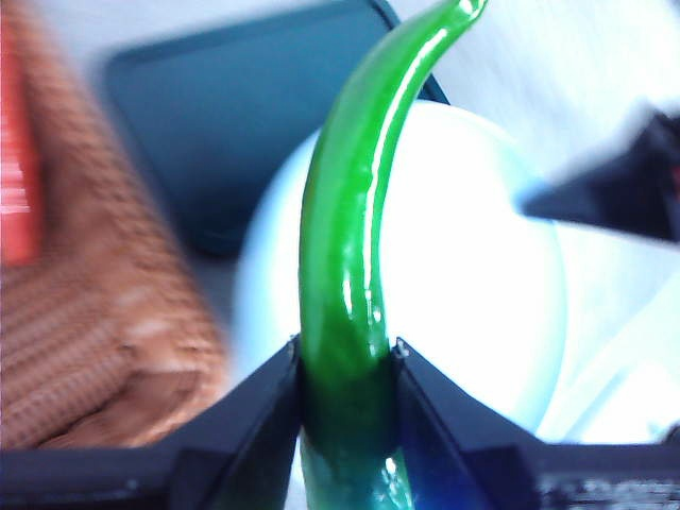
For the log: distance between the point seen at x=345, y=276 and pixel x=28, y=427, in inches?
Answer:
9.3 inches
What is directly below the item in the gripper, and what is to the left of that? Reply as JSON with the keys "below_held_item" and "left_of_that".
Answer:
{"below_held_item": "round white dish", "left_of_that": "brown woven basket"}
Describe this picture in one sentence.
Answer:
A gripper holds a long, shiny green chili pepper above a round white dish, with a brown woven basket on the left and a dark rounded tray behind.
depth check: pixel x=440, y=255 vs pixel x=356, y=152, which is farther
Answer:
Pixel x=440, y=255
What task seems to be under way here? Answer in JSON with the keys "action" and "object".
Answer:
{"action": "picking up and moving", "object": "long green chili pepper"}
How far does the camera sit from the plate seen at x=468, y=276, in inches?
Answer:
10.1 inches
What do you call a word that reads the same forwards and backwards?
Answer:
It is called a palindrome.
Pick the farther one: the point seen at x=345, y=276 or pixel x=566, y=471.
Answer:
The point seen at x=345, y=276
